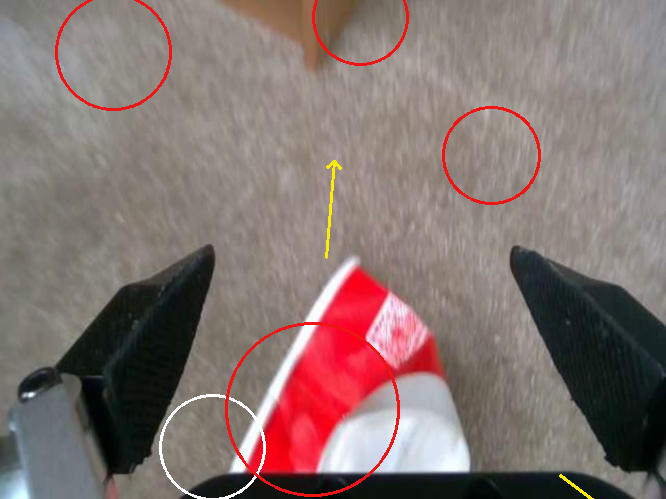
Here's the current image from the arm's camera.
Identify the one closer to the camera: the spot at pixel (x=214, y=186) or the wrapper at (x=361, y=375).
Of the spot at pixel (x=214, y=186) and the wrapper at (x=361, y=375), the camera is closer to the wrapper at (x=361, y=375).
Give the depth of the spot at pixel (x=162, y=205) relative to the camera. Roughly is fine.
The depth of the spot at pixel (x=162, y=205) is 0.22 m.
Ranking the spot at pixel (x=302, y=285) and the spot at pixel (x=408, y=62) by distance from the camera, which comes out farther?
In this photo, of the spot at pixel (x=302, y=285) and the spot at pixel (x=408, y=62), the more distant one is the spot at pixel (x=408, y=62).
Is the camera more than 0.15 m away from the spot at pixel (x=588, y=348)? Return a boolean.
False
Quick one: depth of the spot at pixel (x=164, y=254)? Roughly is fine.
The estimated depth of the spot at pixel (x=164, y=254) from the camera is 0.21 m.
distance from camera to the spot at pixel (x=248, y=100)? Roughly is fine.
The depth at the spot at pixel (x=248, y=100) is 0.26 m.
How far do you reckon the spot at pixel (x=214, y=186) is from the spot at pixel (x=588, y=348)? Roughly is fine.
The estimated distance from the spot at pixel (x=588, y=348) to the spot at pixel (x=214, y=186) is 0.21 m.
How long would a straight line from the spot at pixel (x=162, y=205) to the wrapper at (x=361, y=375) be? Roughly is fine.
The estimated distance from the wrapper at (x=361, y=375) to the spot at pixel (x=162, y=205) is 0.16 m.
